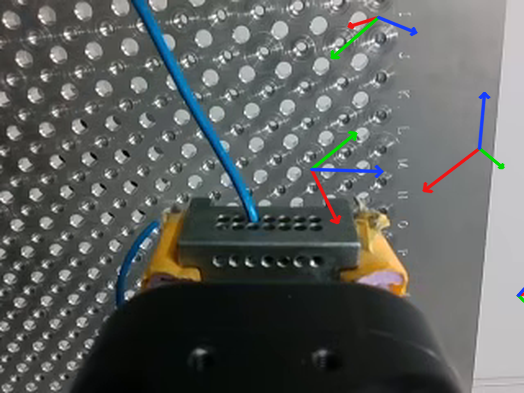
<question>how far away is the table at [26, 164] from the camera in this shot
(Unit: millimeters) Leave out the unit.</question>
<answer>305</answer>
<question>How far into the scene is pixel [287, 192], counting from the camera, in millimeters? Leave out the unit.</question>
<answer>327</answer>
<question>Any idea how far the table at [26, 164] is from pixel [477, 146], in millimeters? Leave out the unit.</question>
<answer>275</answer>
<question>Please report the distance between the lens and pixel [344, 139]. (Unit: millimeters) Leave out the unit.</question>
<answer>308</answer>
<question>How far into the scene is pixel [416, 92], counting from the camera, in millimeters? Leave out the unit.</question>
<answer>292</answer>
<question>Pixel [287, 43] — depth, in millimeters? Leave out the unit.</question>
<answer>287</answer>
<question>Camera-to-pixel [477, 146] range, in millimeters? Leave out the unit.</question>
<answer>302</answer>
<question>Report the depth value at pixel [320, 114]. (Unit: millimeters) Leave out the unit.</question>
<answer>302</answer>
